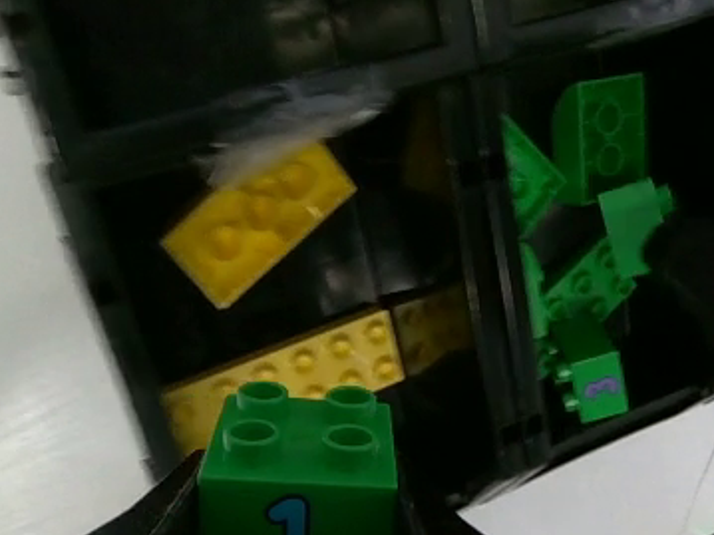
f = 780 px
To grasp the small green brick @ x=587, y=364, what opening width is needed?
1.0 inches
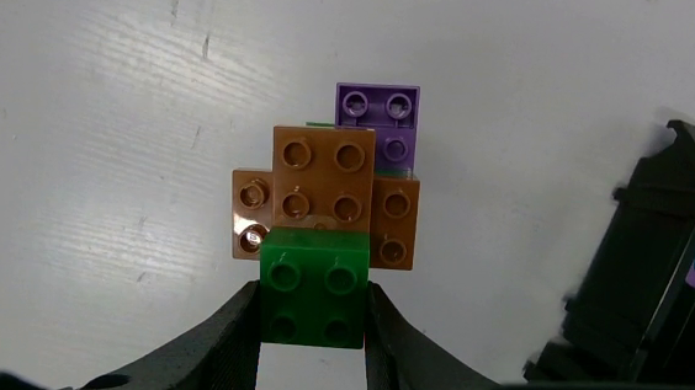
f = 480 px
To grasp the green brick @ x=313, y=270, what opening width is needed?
1.2 inches
